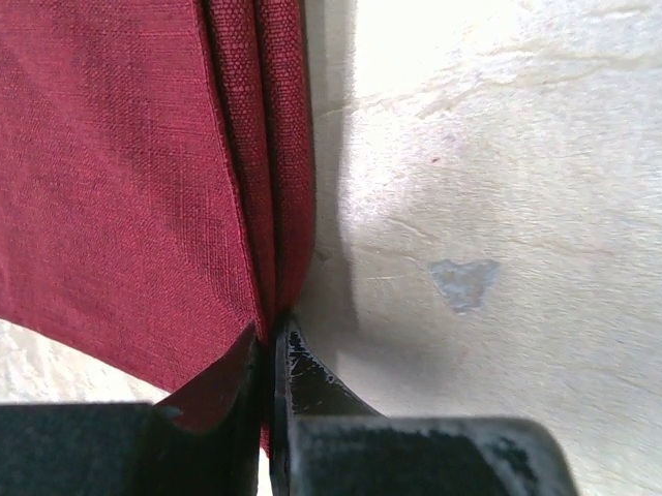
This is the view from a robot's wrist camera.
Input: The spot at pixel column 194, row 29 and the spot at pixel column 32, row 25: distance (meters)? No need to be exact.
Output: approx 0.07 meters
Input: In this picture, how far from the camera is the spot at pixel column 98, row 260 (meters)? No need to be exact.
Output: Around 0.18 meters.
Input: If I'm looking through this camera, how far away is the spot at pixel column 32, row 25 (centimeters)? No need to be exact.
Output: Maybe 15 centimeters.
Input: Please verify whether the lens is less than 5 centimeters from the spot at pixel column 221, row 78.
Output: No.
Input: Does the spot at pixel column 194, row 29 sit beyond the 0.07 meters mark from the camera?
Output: Yes.
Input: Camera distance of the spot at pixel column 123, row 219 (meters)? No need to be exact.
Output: 0.16 meters from the camera.
